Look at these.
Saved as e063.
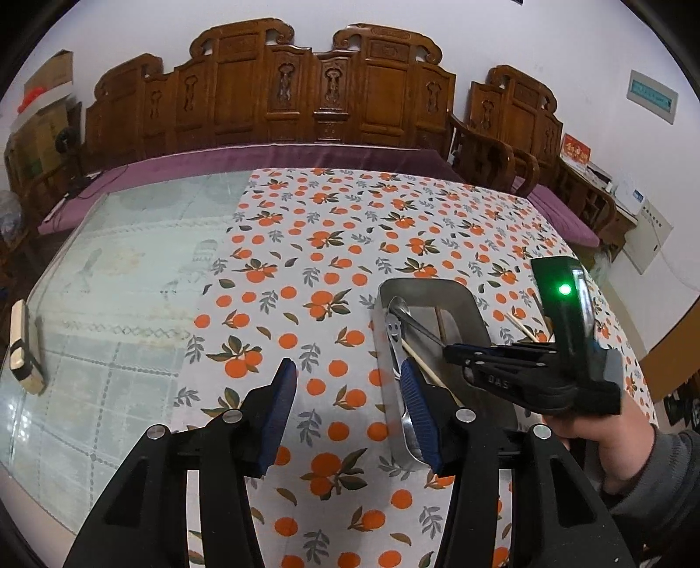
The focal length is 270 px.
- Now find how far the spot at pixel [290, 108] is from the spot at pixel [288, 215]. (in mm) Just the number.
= 910
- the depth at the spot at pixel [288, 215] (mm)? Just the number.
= 475
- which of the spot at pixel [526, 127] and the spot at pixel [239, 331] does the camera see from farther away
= spot at pixel [526, 127]
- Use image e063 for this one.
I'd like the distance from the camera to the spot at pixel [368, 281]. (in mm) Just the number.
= 383
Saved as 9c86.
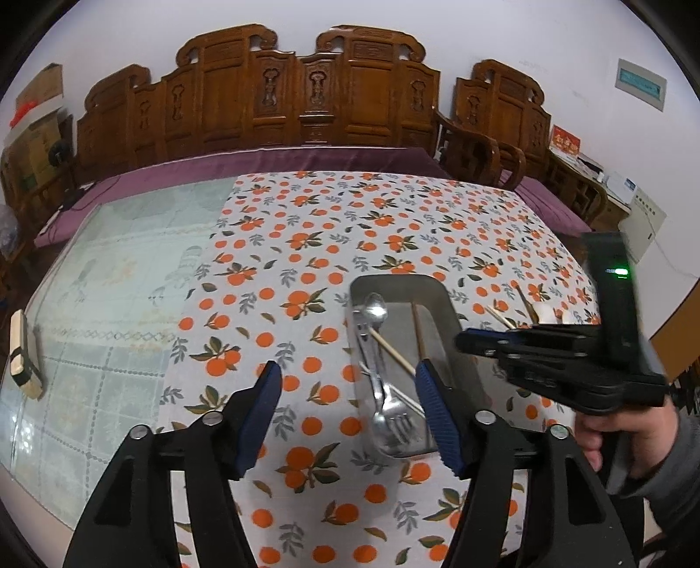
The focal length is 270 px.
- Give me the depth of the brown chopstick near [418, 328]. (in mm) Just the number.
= 343
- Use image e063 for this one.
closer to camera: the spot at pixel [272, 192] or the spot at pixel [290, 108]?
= spot at pixel [272, 192]
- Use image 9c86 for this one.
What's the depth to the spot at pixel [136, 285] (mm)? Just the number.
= 354
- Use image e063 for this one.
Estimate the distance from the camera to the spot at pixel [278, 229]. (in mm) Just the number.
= 445
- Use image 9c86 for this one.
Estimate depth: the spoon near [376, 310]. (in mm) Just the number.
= 333
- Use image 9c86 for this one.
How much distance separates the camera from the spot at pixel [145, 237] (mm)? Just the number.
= 438
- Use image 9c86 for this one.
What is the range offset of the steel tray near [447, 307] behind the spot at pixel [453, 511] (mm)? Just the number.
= 123
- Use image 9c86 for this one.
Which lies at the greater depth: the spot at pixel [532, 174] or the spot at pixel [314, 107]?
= spot at pixel [532, 174]
